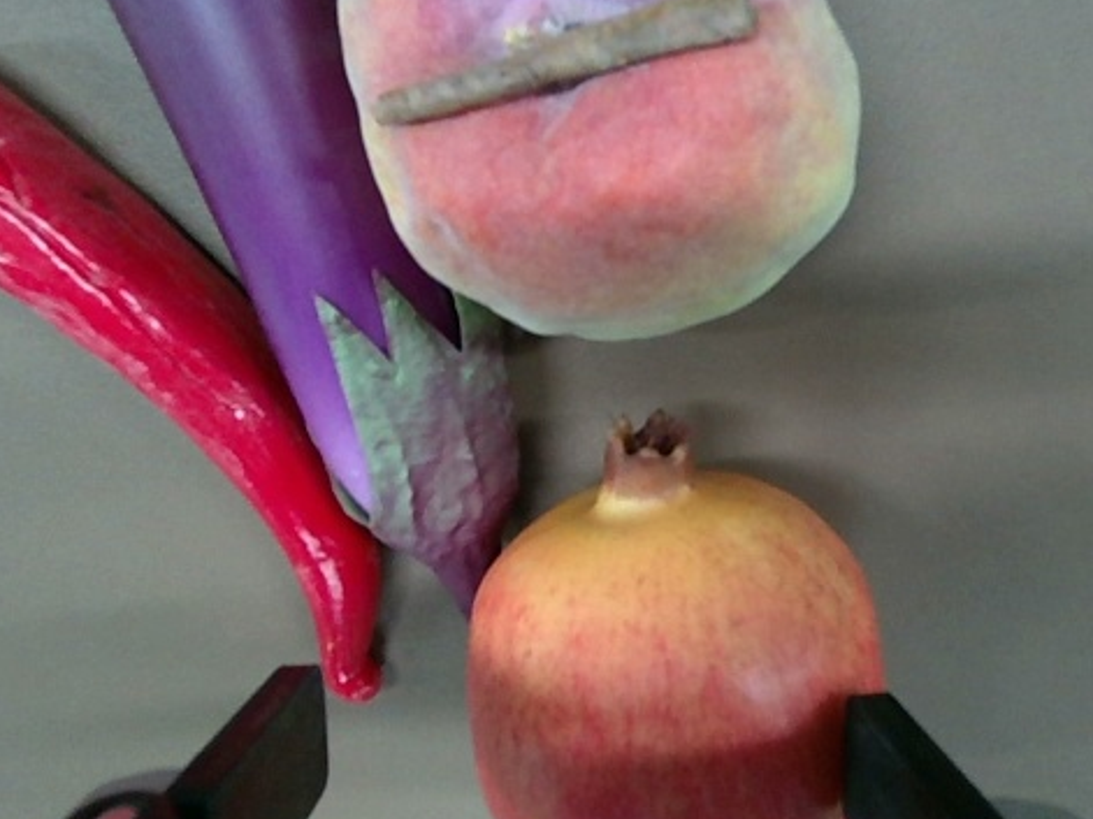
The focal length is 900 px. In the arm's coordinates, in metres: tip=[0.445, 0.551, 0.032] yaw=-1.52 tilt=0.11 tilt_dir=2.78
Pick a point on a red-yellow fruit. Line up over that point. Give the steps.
Red-yellow fruit: pixel (676, 680)
Spot straight below the gripper: (596, 692)
Error right in the image ≈ 0.016 m
Error up in the image ≈ 0.019 m
Image right, in the arm's axes = (cos(yaw), sin(yaw)) = (cos(-1.52), sin(-1.52)) = (0.051, -0.999)
Image up, in the arm's axes = (-sin(yaw), cos(yaw)) = (0.999, 0.051)
Move = error right × image right + error up × image up = 0.016 × (0.051, -0.999) + 0.019 × (0.999, 0.051) = (0.020, -0.015) m
Target = tip + move = (0.445, 0.551) + (0.020, -0.015) = (0.465, 0.536) m
Length of the move = √(0.020² + (-0.015)²) = 0.025 m
Lined up before the move (within 0.02 m)? 0.025 ≥ 0.02, so no
